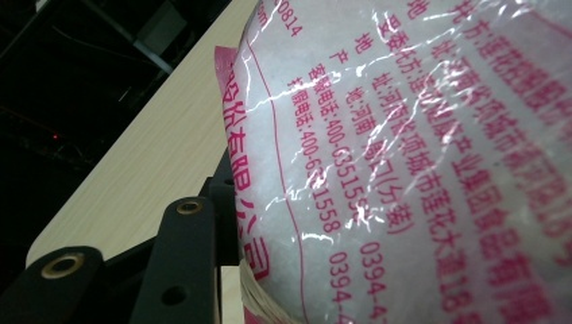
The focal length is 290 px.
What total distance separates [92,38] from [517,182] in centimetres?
186.8

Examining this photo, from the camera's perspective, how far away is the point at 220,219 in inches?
3.41

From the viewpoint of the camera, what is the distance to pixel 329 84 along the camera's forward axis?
75 millimetres

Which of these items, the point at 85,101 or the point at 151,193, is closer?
the point at 151,193

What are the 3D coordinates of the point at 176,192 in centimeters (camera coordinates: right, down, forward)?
(-11.9, 3.2, 31.6)

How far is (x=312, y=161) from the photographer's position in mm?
72

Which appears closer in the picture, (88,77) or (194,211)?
(194,211)

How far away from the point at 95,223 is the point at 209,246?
15.40 inches

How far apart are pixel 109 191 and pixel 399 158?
423 mm

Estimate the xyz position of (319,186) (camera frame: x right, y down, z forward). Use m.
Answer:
(0.008, 0.006, 0.069)

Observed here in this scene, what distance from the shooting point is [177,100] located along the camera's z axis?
408 millimetres

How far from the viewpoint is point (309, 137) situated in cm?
7.4

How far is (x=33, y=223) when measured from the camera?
117.9 cm

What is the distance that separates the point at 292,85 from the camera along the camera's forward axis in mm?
80

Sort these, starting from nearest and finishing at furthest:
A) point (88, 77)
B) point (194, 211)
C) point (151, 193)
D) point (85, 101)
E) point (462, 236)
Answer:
point (462, 236) → point (194, 211) → point (151, 193) → point (85, 101) → point (88, 77)

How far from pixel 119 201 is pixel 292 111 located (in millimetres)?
366

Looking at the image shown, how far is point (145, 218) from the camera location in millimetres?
324

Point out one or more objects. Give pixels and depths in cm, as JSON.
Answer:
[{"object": "bag", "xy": [405, 161], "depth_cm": 6.2}]
